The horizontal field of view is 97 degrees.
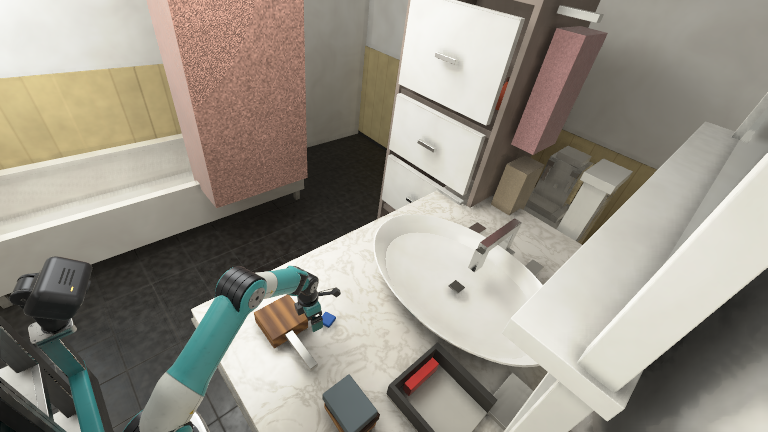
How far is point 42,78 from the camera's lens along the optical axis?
2.287 meters

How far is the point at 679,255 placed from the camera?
32.5cm

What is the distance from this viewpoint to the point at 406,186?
2306 mm

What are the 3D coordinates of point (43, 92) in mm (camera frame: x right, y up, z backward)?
(-2301, 835, -2326)

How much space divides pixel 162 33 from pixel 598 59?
2.696m

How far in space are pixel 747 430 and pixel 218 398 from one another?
2.158 meters

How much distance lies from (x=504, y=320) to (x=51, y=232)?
8.449ft

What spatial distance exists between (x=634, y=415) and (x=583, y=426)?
317 mm

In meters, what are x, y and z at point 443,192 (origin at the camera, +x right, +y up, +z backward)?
(0.358, 0.141, -2.071)

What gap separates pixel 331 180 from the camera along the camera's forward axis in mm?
3645

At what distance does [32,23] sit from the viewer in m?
2.132

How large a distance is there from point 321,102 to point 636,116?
9.690ft

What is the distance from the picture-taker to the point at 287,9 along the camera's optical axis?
2013 mm

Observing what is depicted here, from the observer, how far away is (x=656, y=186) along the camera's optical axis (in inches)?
34.11

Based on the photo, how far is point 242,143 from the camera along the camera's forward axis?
2278 millimetres

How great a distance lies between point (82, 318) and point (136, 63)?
1.838m

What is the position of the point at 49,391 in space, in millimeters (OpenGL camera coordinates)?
(-858, -450, -883)

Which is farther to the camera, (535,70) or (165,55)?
(165,55)

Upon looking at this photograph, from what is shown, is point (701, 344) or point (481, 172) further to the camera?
point (481, 172)

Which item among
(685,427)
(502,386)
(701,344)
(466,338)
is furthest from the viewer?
(466,338)

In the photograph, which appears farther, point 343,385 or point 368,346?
point 368,346

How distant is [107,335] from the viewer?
2.080 metres

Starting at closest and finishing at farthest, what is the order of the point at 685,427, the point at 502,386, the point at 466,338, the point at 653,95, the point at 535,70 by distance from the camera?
the point at 685,427
the point at 502,386
the point at 466,338
the point at 535,70
the point at 653,95
